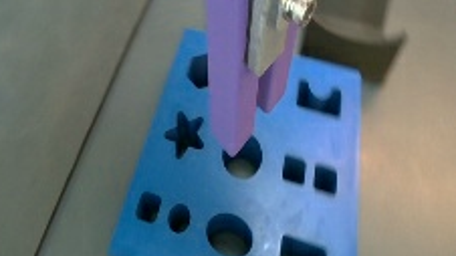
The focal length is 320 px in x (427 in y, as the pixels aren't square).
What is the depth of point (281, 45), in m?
0.15
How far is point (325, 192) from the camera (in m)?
0.35
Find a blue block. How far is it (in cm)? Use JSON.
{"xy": [267, 232], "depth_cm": 30.4}
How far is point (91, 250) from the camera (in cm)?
34.7
